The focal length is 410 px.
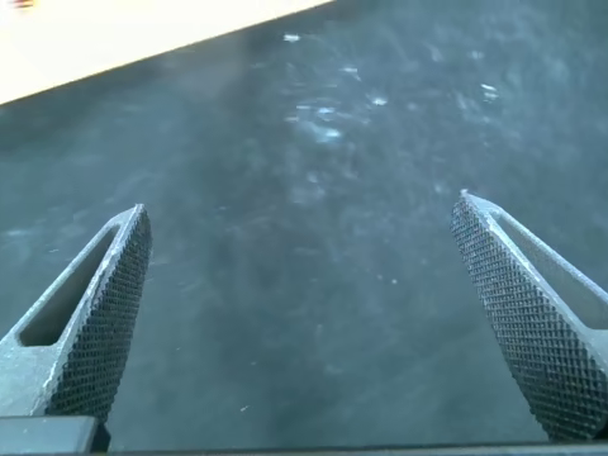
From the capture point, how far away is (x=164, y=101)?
306mm

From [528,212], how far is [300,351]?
0.22 meters

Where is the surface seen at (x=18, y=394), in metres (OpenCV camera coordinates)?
(-0.047, 0.028, 0.063)

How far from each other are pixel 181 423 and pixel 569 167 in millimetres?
365

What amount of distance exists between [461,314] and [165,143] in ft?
0.83

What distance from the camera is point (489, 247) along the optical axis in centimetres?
10.8

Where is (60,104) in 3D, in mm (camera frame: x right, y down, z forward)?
(-183, -93, 290)

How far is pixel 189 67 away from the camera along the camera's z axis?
318 mm

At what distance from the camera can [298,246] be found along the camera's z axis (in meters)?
0.30

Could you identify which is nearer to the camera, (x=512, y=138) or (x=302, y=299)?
(x=302, y=299)

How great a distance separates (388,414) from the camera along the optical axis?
0.28 m

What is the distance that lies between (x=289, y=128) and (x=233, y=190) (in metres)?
0.07

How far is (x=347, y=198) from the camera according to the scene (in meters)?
0.32

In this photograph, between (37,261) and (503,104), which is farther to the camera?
(503,104)

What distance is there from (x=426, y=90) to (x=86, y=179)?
281mm

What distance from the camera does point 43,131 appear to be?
0.928ft

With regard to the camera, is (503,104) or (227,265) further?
(503,104)

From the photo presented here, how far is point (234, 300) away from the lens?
0.28 m

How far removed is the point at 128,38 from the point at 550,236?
0.36m

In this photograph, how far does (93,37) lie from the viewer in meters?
0.27

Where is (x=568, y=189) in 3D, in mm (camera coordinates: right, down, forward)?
(218, -32, 357)

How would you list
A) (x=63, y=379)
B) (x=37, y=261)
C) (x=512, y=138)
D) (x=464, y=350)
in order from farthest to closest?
(x=512, y=138)
(x=464, y=350)
(x=37, y=261)
(x=63, y=379)

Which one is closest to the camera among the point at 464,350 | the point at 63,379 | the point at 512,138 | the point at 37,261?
the point at 63,379
